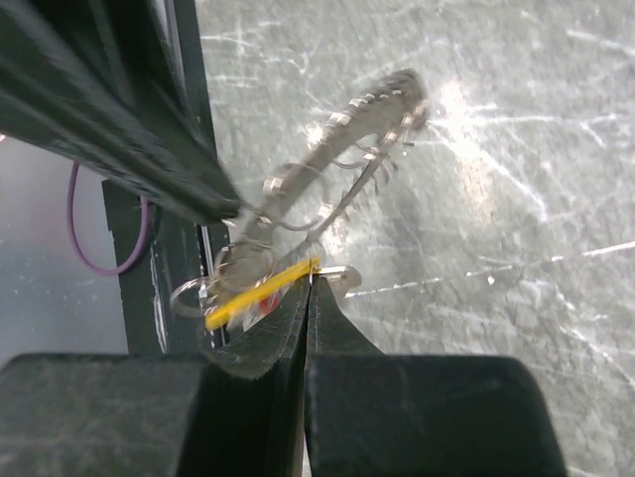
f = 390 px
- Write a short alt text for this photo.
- A dark gripper holds a thin yellow item beside a blurred metallic object with wire loops, above a scratched grey surface.
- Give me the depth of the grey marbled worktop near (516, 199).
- Roughly 13.6 inches from the viewpoint.
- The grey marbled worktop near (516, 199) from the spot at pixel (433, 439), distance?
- roughly 14.2 inches
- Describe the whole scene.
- Dark gripper fingers at the bottom meet around a thin yellow item, with a blurred, silvery object with curved wire loops just behind it. Below is a shiny grey surface covered in pale streaks and scratches. On the left are another dark, blurred shape, a black strip and a loop of purple cable.
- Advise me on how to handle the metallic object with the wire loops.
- Move it slowly and avoid snagging the loops.
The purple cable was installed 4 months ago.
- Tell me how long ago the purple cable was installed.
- 4 months ago
